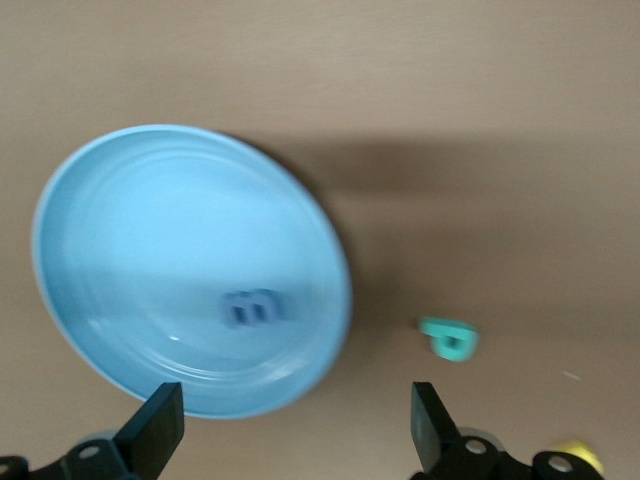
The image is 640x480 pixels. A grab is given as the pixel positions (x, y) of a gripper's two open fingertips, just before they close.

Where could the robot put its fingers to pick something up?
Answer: [[441, 382], [446, 287]]

